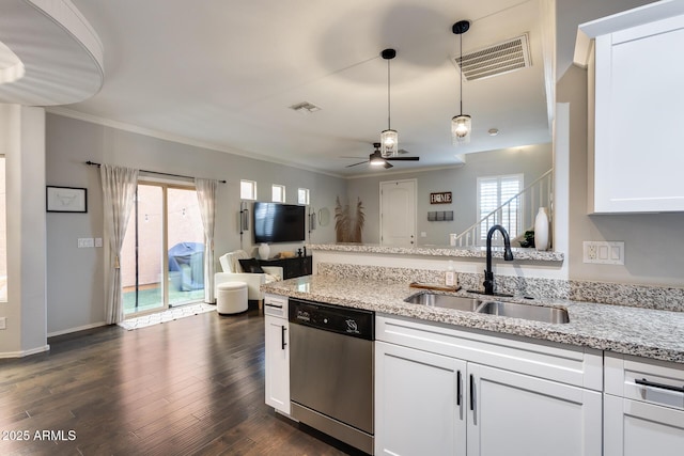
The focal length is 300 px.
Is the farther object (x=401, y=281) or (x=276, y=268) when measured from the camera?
(x=276, y=268)

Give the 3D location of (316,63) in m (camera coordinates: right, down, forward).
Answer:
(-0.22, -1.46, 2.71)

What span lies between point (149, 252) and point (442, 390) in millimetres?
4745

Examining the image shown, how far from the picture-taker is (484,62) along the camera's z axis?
266 centimetres

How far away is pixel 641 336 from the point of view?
43.6 inches

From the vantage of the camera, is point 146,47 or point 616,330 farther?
point 146,47

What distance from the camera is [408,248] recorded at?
7.05 ft

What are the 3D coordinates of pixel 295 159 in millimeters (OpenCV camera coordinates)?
(-1015, -1493, 6652)

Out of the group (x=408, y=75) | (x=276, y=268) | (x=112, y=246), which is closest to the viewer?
(x=408, y=75)

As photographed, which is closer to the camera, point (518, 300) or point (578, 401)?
point (578, 401)

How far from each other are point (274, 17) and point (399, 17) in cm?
87

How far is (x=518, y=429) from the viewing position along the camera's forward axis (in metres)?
1.30

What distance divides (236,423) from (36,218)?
3.23 metres

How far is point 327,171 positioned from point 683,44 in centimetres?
706

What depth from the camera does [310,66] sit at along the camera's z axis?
277 centimetres

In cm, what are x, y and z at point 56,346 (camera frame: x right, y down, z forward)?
(-322, 134, 344)

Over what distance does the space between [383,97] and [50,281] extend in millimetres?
4519

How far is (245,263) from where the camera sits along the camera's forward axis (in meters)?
5.36

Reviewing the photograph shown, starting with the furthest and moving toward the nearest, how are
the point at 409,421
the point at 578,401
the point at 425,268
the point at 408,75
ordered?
the point at 408,75 → the point at 425,268 → the point at 409,421 → the point at 578,401

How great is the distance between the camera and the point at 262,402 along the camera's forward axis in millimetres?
2371

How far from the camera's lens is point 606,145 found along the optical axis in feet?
4.42

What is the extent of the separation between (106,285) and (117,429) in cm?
274

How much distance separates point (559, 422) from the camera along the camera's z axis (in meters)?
1.22
